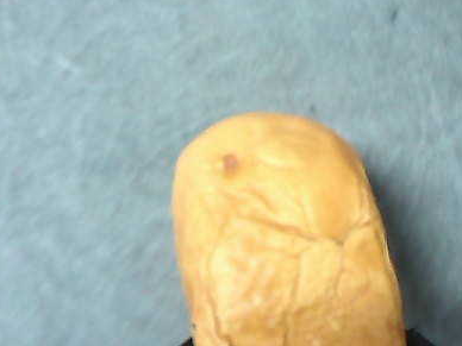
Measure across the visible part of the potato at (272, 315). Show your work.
Physical size ≈ 4.2 cm
Edges: (192, 330), (399, 292)
Size in the image = sqrt((399 - 192)^2 + (330 - 292)^2) = 210 px
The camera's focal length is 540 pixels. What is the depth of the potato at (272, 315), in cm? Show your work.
Distance from the camera = focal length * physical size / size in the image = 540 * 4.2 / 210 = 10.8 cm
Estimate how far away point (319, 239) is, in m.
0.106
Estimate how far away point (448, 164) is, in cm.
15.8
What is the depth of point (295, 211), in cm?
10.6
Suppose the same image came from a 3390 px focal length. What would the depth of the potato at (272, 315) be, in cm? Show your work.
Distance from the camera = focal length * physical size / size in the image = 3390 * 4.2 / 210 = 67.8 cm
